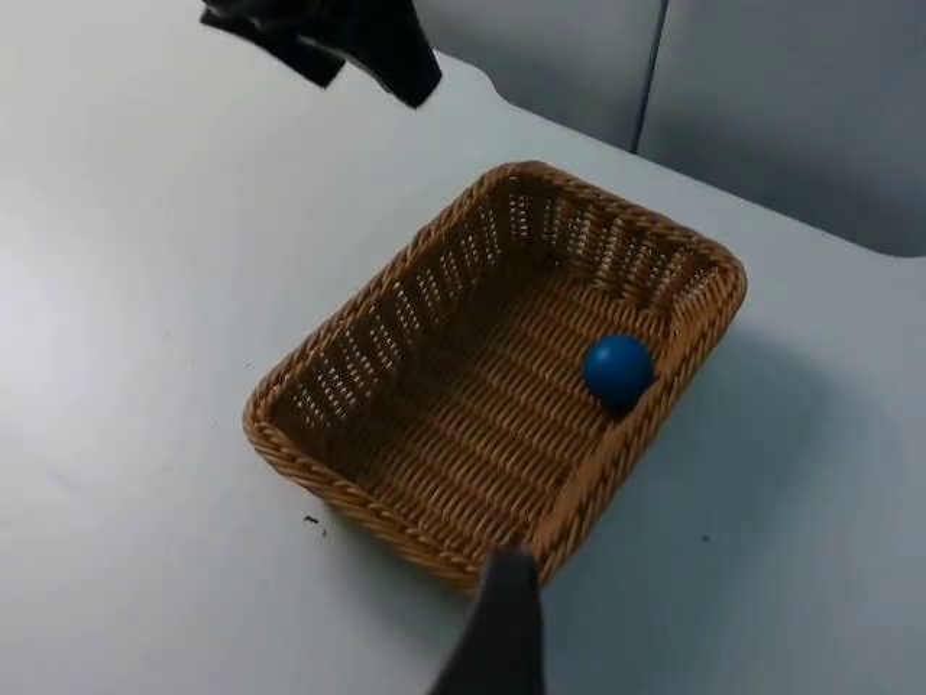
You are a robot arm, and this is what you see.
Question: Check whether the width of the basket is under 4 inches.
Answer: no

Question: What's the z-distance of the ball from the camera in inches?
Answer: ~20.9 inches

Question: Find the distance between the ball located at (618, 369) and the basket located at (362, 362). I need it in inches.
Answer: ~6.1 inches

